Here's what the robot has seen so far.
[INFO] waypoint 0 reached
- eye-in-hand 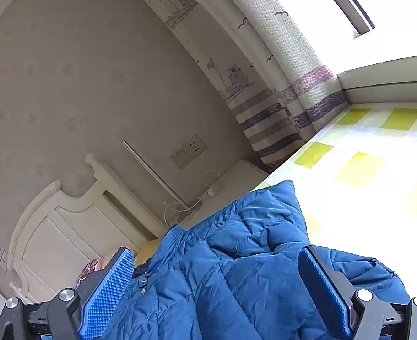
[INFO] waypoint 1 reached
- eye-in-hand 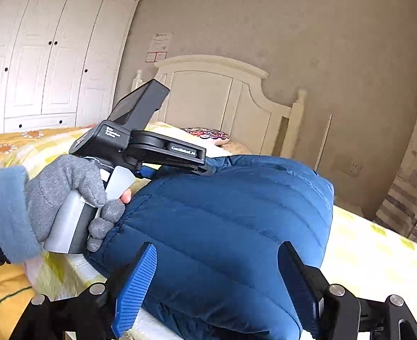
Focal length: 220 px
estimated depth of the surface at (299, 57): 46.8 inches
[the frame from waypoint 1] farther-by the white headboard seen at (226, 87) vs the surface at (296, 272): 54.0 inches
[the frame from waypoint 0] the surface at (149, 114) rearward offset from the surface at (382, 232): 35.3 inches
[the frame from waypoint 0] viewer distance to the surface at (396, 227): 4.9 inches
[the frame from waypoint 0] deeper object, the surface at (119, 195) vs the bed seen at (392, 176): the surface at (119, 195)
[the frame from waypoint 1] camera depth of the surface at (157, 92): 9.9 inches
